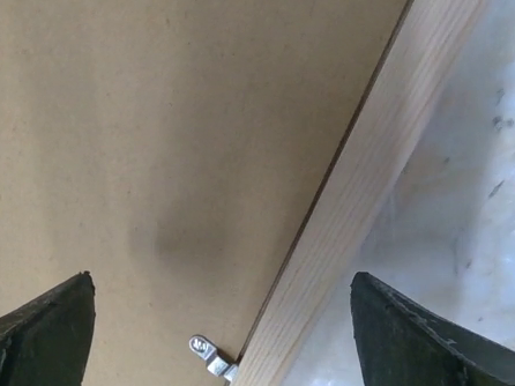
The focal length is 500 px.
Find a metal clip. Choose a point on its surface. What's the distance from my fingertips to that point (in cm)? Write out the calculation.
Where the fingertips would meet: pixel (222, 282), depth ≈ 14.9 cm
Metal clip: pixel (223, 369), depth ≈ 18.6 cm
Forward = object depth - fingertip depth = 18.6 - 14.9 = 3.7 cm
Right of the fingertips ≈ -0.1 cm
Down from the fingertips ≈ 3.8 cm
Total distance = sqrt(forward^2 + right^2 + down^2) = sqrt(3.7^2 + (-0.1)^2 + 3.8^2) = 5.3 cm
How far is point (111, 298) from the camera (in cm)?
19.4
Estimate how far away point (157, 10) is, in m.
0.147
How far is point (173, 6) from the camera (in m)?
0.145
